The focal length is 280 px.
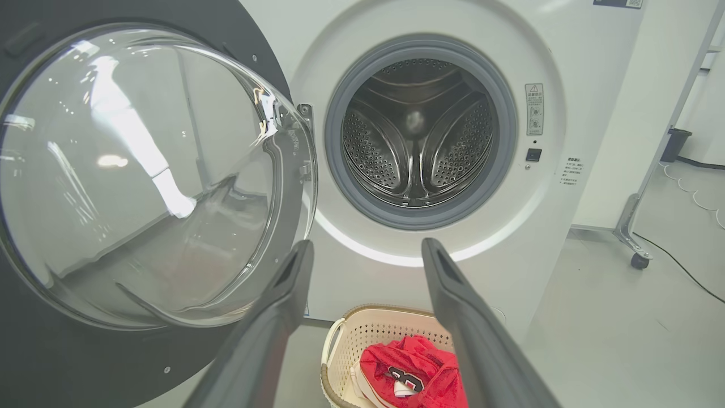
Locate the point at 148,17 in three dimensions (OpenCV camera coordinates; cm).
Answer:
(-16.4, -15.2, 19.9)

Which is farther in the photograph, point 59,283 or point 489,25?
point 489,25

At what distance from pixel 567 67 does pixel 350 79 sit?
0.32 meters

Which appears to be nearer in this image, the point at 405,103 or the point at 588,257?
the point at 405,103

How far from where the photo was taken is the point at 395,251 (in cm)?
56.3

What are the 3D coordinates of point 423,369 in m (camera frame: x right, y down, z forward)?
(0.104, 0.265, 0.478)

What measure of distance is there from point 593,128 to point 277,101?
0.46m

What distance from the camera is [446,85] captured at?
27.76 inches

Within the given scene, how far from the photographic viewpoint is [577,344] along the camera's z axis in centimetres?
74.6

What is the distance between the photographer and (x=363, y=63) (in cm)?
42.6

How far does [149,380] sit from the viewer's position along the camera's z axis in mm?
263

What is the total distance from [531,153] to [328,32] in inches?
14.53

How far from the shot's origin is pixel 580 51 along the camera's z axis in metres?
0.37

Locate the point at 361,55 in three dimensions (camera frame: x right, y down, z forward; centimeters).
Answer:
(-0.4, -25.0, 42.1)

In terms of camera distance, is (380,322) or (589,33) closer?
(589,33)

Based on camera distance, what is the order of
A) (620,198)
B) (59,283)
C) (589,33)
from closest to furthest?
(59,283)
(589,33)
(620,198)

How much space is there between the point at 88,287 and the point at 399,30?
0.45 metres

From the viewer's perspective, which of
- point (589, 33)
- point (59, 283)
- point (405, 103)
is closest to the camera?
point (59, 283)

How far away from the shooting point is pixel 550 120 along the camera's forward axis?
0.42 meters

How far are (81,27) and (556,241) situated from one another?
0.65 m

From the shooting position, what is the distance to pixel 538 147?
1.458ft

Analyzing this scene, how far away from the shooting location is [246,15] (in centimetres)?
29.2

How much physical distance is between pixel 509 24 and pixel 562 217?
32.0 cm
